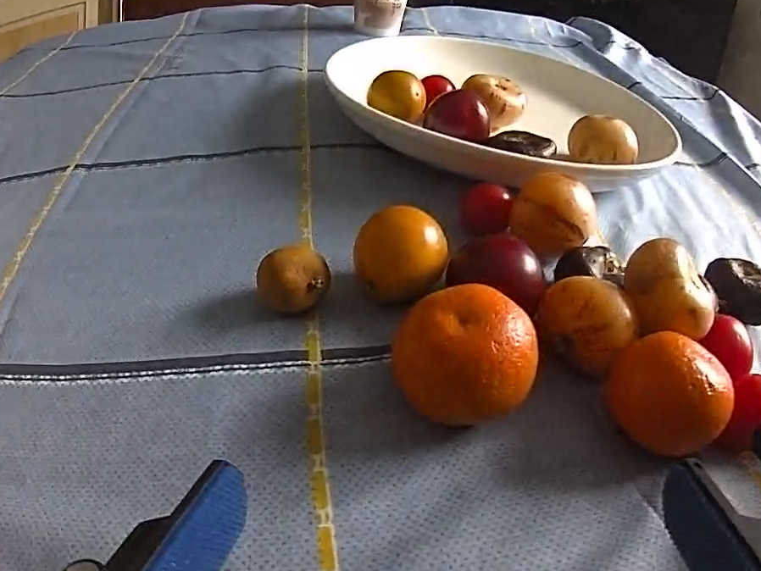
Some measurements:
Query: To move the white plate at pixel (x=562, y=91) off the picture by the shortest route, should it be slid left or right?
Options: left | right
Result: right
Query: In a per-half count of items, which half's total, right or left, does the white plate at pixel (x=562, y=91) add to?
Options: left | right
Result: right
